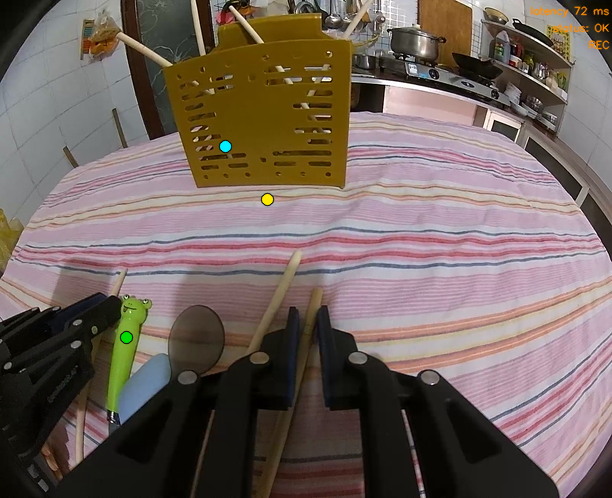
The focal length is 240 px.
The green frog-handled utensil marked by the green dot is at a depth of 11.0 cm.
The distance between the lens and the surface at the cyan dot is 18.4 cm.
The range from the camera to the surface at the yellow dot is 19.1 cm.
